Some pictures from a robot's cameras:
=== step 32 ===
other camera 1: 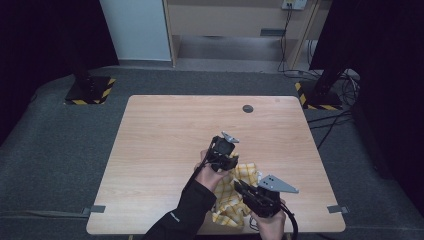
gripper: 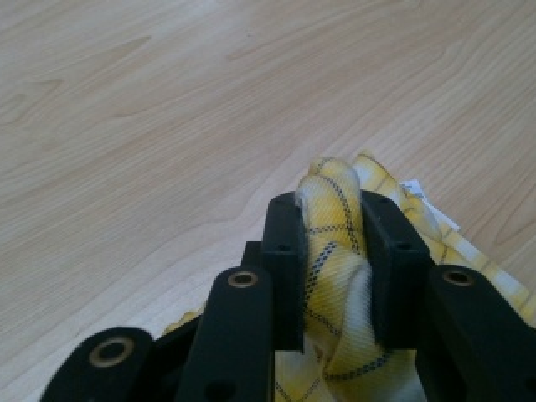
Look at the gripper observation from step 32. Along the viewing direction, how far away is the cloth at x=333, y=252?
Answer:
8.3 centimeters.
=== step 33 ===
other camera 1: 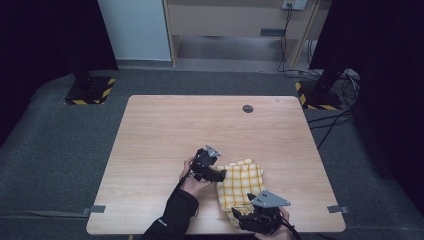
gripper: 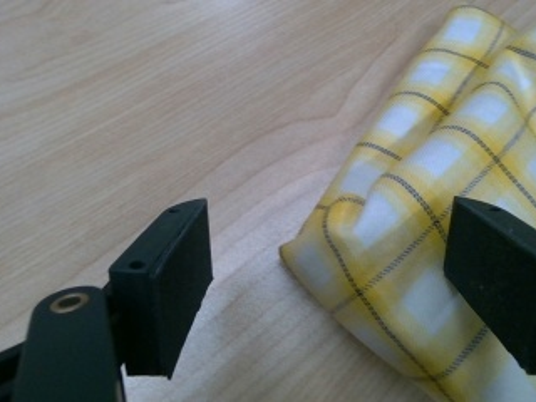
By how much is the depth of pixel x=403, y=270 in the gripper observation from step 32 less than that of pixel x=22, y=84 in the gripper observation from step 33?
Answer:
10.7 centimeters.
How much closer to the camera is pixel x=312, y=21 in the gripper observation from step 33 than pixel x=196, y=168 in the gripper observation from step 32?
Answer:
5.3 centimeters.
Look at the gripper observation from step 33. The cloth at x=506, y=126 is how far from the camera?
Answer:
11.5 centimeters.
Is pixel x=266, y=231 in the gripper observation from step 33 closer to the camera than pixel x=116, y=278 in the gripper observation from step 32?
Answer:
Yes.
